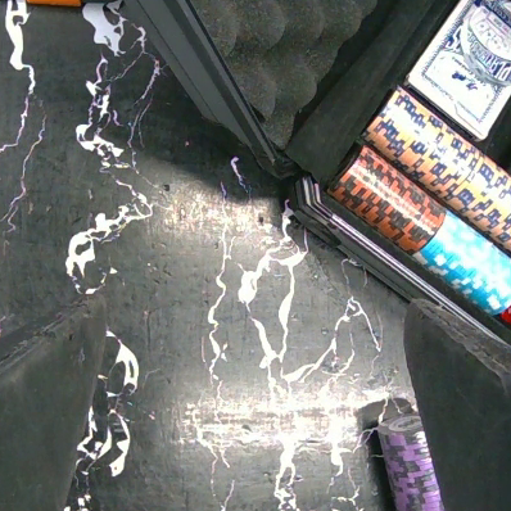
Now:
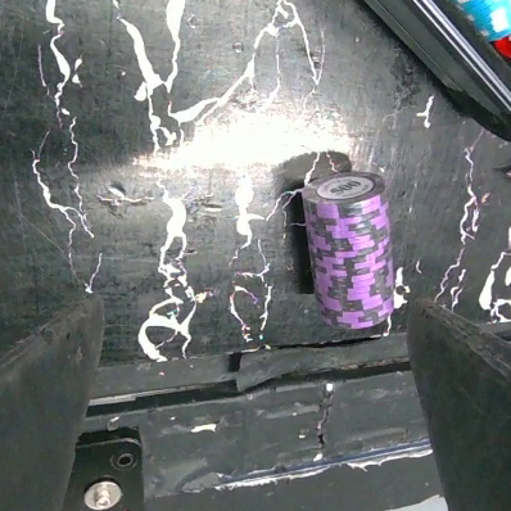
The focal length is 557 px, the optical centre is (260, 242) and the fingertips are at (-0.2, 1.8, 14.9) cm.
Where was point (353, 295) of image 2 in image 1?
[427, 510]
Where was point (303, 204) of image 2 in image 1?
[379, 438]
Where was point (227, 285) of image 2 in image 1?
[327, 508]
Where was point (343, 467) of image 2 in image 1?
out of view
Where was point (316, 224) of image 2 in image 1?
[390, 451]
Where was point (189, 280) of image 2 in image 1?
[297, 503]
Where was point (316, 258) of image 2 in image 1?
[394, 480]
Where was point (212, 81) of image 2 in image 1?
[309, 353]
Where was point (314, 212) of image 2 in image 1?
[387, 442]
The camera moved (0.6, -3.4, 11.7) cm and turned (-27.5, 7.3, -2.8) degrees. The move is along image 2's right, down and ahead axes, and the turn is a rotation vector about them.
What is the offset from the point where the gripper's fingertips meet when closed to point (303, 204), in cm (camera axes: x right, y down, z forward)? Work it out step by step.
Match in image 1: (379, 438)
Lens distortion: small
Without the rotation = (379, 438) rotated by (27.5, -7.3, 2.8) degrees = (299, 165)
Parallax in y = 165 − 204 = -39 px
Pixels from centre = 165 − 242 = -77 px
Depth = (focal length × move down − pixels from centre × move ahead) ÷ parallax = (557 × (-3.4) − (-77) × 11.7) ÷ (-39) = (-1893.8 − (-900.9)) ÷ (-39) = -992.9 ÷ (-39) = 25.5 cm
Right of the camera = (x − centre x) × depth ÷ focal length = (303 − 260) × 25.5 ÷ 557 = 2.0 cm
Down from the camera = (y − centre y) × depth ÷ focal length = (204 − 242) × 25.5 ÷ 557 = -1.7 cm
From the fingertips = (right, down, depth) − fingertips = (2.0, -1.7, 25.5) − (-0.2, 1.8, 14.9) = (2.2, -3.5, 10.6) cm
Between the fingers? no
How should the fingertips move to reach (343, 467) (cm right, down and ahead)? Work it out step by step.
Match in image 1: out of view, so can't triangulate
Estimated depth ≈ 36.2 cm
Right of the camera = (x − centre x) × depth ÷ focal length = (343 − 260) × 36.2 ÷ 557 = 5.4 cm
Down from the camera = (y − centre y) × depth ÷ focal length = (467 − 242) × 36.2 ÷ 557 = 14.6 cm
From the fingertips = (right, down, depth) − fingertips = (5.4, 14.6, 36.2) − (-0.2, 1.8, 14.9) = (5.6, 12.8, 21.3) cm
Between the fingers? no
